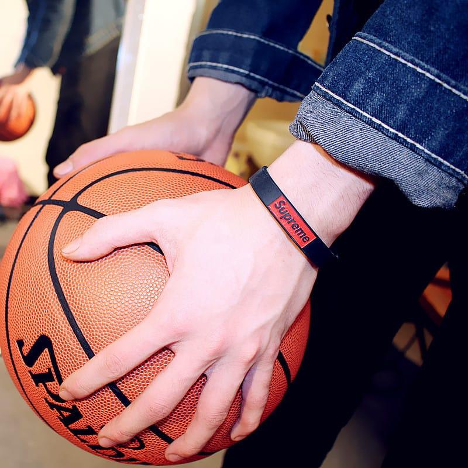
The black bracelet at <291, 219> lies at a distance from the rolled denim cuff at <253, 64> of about 233 millimetres.
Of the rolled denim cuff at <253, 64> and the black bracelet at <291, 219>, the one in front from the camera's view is the black bracelet.
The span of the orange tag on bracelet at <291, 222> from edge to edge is 13 millimetres.
